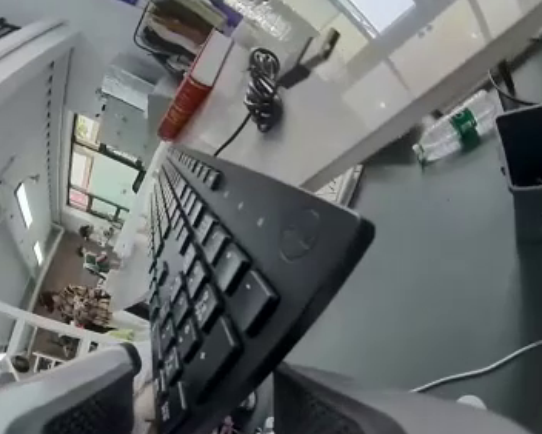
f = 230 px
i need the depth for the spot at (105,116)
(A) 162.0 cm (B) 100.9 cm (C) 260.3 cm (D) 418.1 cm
C
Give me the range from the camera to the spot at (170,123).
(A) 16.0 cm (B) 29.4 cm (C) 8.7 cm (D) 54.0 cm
D
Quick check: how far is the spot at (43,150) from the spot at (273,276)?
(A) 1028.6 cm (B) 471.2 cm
B
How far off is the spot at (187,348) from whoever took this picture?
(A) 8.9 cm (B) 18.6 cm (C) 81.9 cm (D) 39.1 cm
A
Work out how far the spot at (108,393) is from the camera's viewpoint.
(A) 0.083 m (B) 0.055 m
B
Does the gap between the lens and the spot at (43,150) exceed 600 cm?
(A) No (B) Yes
A
